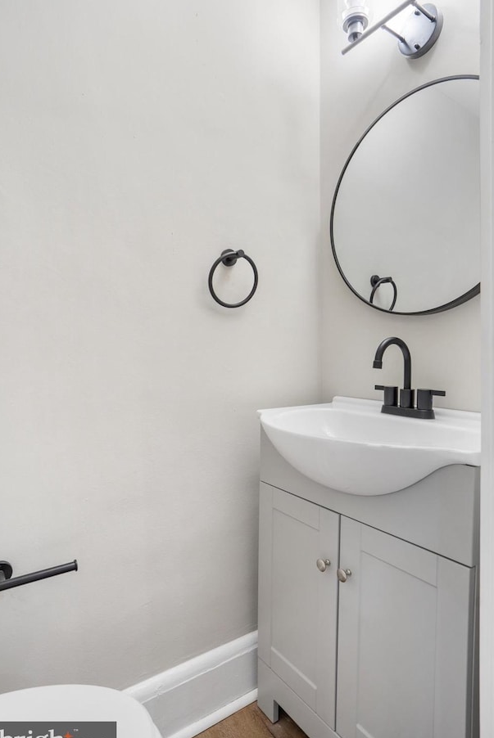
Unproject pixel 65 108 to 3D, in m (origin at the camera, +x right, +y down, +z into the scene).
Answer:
(-0.46, -0.66, 1.13)

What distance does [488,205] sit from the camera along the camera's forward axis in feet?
1.96

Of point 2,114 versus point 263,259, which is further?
point 263,259

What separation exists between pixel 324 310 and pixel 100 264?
0.82m

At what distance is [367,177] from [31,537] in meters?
1.43

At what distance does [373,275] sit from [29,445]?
111 cm

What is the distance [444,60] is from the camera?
4.04 ft

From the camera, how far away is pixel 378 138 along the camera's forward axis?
139cm

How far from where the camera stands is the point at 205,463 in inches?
54.7

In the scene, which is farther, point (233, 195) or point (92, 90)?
point (233, 195)

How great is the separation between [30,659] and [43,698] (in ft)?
0.98

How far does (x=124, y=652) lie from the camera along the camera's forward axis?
1237mm

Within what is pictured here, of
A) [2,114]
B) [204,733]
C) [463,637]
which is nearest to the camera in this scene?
[463,637]

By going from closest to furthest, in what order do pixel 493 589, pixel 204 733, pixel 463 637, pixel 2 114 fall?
pixel 493 589 → pixel 463 637 → pixel 2 114 → pixel 204 733

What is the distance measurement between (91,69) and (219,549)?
4.68 ft

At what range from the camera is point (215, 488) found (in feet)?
4.63

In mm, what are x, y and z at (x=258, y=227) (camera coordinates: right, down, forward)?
(39, -474, 1488)

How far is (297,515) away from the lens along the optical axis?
3.98 ft

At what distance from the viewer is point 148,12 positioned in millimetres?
1260

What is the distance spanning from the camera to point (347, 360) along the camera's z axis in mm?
1549

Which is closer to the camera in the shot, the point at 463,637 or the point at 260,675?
the point at 463,637

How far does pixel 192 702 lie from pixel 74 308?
121 cm

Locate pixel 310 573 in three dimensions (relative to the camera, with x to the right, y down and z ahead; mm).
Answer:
(168, 543, 1171)
